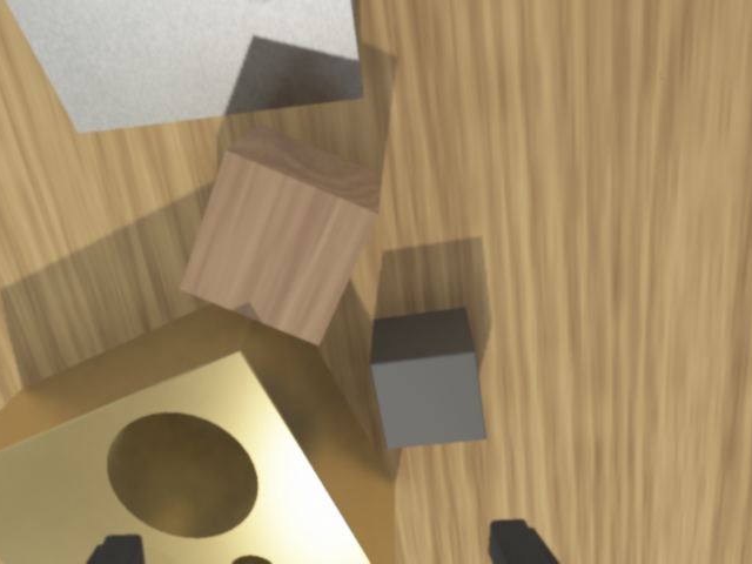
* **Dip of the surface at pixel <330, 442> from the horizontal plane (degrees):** 90°
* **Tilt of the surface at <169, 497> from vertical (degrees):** 0°
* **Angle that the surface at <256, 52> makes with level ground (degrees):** 27°
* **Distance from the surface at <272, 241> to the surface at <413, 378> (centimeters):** 6.6 cm
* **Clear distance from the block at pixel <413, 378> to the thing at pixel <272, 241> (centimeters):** 1.9 cm
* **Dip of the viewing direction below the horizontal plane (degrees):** 67°
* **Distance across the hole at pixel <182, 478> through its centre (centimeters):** 5.0 cm
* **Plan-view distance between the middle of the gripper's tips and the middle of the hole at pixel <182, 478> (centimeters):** 6.9 cm
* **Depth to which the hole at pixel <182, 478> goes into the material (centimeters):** 5.1 cm
